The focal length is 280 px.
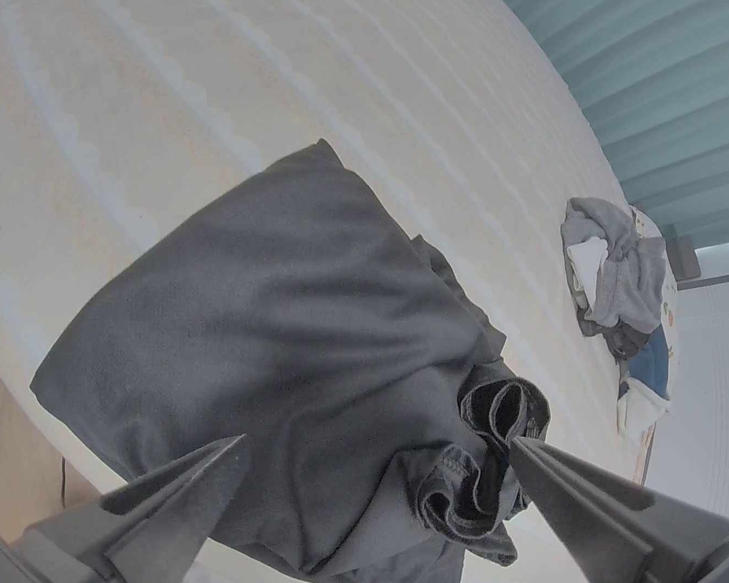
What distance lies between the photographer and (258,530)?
0.365 ft

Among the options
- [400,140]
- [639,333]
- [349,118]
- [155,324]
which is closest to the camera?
[155,324]

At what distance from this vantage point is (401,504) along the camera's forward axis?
0.138 metres

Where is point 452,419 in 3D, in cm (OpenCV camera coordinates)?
(5.8, 8.4, 17.2)

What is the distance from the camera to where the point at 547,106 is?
1.669 feet

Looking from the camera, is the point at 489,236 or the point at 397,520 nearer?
the point at 397,520

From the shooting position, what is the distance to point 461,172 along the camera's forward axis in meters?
0.264

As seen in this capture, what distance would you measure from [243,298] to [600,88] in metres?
1.639

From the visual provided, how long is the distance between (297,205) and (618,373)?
69.8cm

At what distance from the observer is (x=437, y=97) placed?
272mm

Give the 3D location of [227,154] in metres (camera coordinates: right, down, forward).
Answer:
(-0.083, -0.083, 0.154)

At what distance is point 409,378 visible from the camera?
0.163 metres

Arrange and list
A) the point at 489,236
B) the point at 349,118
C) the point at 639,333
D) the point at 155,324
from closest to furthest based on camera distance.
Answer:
the point at 155,324
the point at 349,118
the point at 489,236
the point at 639,333

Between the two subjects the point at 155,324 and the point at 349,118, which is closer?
the point at 155,324

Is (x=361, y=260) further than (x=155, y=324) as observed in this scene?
Yes

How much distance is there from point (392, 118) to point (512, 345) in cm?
24.0

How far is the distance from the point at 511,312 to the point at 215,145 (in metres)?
0.284

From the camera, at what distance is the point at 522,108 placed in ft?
1.330

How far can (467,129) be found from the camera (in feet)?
0.947

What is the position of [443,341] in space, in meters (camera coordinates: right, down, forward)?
(0.049, 0.031, 0.174)

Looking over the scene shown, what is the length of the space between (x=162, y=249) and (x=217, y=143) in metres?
0.077

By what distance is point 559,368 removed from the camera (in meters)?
0.305

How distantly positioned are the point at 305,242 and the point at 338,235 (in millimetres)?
17
